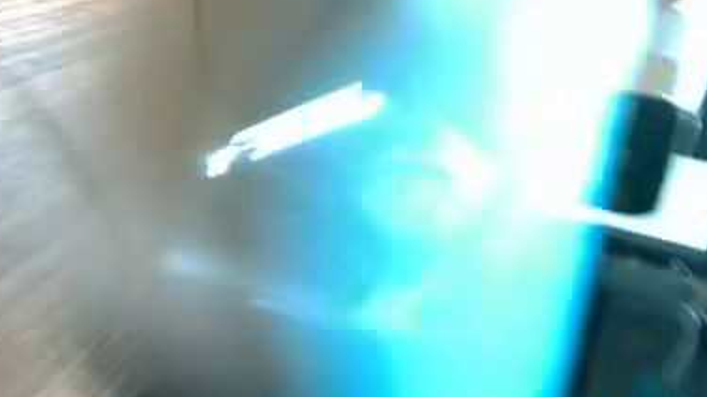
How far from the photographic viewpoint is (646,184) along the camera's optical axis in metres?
0.120

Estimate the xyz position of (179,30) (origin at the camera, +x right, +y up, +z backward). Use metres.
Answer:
(-0.097, 0.095, -0.354)

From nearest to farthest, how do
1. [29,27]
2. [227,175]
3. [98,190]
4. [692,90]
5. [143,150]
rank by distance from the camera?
1. [692,90]
2. [29,27]
3. [98,190]
4. [143,150]
5. [227,175]

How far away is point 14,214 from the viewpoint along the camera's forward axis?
25.6 cm

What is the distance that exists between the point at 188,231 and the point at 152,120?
6.2 cm

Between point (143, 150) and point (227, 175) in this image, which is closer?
point (143, 150)

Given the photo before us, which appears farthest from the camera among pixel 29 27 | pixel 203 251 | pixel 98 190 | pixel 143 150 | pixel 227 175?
pixel 227 175

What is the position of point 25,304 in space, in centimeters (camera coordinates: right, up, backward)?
(-12.8, -4.2, -25.6)

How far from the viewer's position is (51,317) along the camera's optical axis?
26.6 cm

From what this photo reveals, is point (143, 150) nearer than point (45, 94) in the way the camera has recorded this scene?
No

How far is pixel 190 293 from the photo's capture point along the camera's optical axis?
1.118 feet

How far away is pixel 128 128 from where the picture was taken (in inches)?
12.32

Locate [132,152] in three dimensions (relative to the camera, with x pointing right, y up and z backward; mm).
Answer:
(-108, 23, -314)

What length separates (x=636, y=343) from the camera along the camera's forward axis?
12.1cm

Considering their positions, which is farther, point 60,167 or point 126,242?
point 126,242

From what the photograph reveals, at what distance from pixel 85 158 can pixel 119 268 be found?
0.175 feet

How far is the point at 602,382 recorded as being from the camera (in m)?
0.119

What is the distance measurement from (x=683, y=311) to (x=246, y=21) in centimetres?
35.3

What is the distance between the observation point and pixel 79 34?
29.3 centimetres

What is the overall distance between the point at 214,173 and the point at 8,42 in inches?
5.17

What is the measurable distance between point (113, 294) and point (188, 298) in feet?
0.165

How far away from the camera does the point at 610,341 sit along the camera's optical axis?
122 mm
